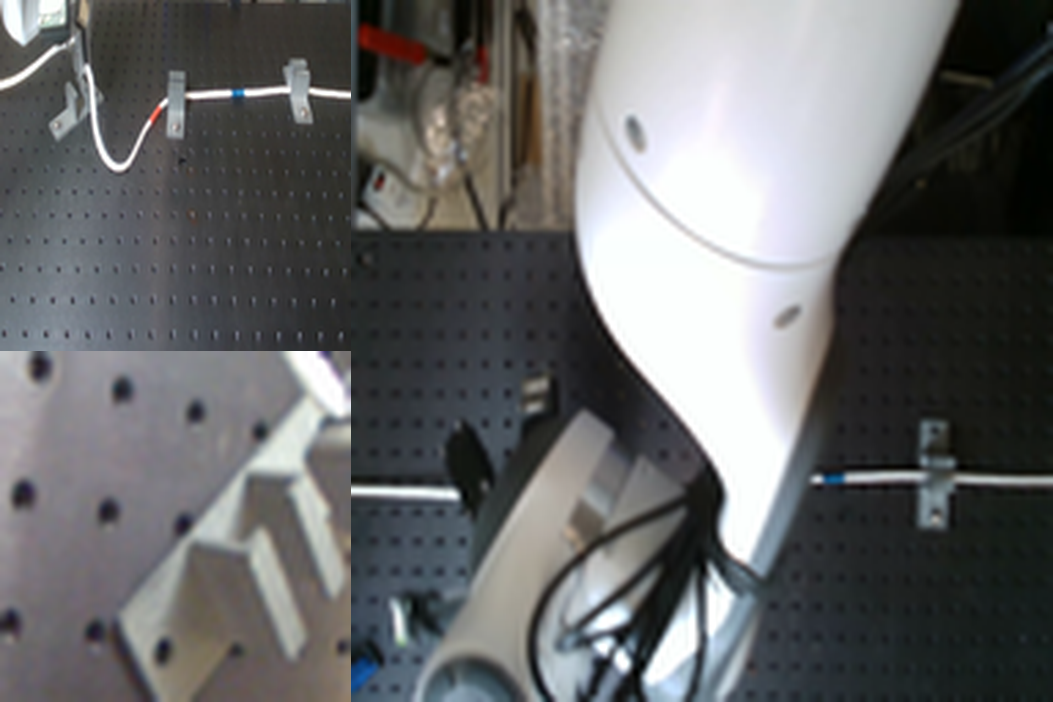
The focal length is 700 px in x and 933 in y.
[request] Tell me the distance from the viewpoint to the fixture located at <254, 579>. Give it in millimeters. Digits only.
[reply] 183
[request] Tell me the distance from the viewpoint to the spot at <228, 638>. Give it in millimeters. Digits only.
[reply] 211
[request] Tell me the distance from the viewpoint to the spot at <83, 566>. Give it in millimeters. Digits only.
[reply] 185
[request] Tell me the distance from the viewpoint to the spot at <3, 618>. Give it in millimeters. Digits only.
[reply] 183
